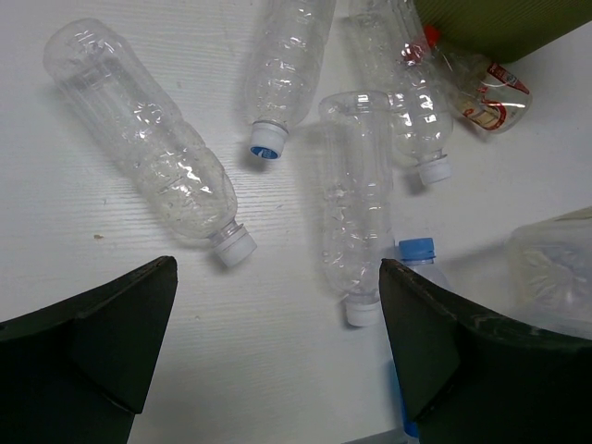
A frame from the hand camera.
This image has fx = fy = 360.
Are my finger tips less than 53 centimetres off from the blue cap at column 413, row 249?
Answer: Yes.
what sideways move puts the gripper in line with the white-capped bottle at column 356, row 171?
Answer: 6.4 centimetres right.
